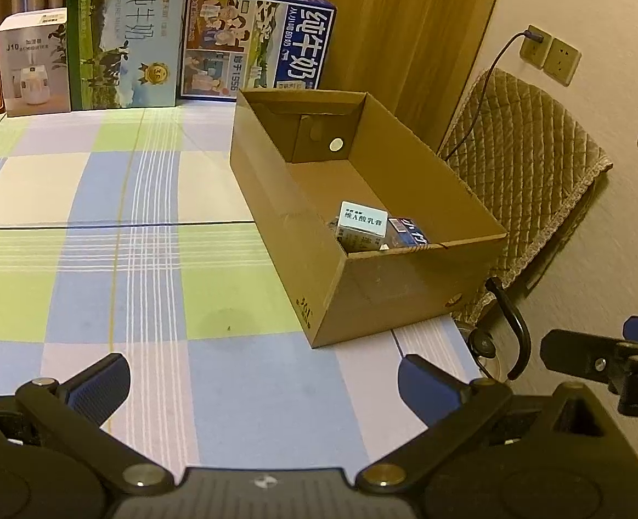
(1) What depth would a depth sensor at the camera report for the quilted chair @ 528,167 in inches? Leave out the unit.
Solution: 31.4
(2) Report the depth difference of the checked tablecloth @ 55,260 with respect to the white carton @ 361,223. (Unit: inches) Leave out the unit.
Solution: 2.9
(3) Give me the depth of the point at 331,387. (Unit: inches) Leave out the unit.
Solution: 15.1
